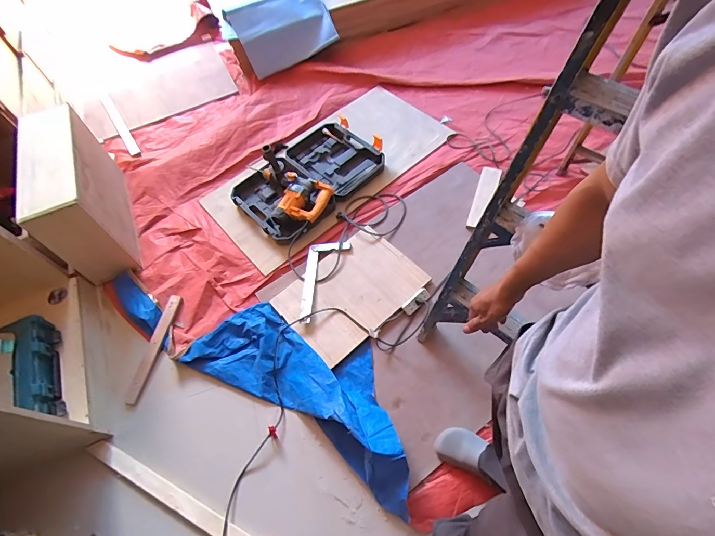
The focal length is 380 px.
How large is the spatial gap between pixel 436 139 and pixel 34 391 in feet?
5.631

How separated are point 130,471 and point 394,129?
160.8cm

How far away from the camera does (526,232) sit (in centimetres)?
81.8

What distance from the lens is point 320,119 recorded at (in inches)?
71.79

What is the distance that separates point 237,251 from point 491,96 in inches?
54.74

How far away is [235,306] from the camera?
4.657ft

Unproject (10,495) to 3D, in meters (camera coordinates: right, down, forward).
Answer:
(-1.007, 0.659, 1.115)

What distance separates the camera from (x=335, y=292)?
1.380 meters

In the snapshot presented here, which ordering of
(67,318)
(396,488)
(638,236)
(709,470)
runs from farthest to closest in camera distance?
(67,318) → (396,488) → (638,236) → (709,470)

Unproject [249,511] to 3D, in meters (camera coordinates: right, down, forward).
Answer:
(-0.302, 0.681, 1.070)

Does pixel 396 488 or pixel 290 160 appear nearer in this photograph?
pixel 396 488

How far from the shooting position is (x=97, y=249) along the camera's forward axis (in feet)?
4.455

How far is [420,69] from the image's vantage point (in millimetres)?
1993

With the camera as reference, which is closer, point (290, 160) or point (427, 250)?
point (427, 250)

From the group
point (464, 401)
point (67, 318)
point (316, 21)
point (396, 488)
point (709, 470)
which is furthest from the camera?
point (316, 21)

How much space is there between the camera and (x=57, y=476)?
1.188 meters

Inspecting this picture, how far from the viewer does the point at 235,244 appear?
152.7 cm

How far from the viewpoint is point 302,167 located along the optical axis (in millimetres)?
1684

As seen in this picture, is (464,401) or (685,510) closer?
(685,510)

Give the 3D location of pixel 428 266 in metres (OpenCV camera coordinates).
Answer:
(0.269, -0.005, 1.434)

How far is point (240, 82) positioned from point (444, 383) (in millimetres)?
1766

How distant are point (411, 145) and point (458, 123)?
0.872ft

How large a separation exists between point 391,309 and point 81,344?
3.623 ft
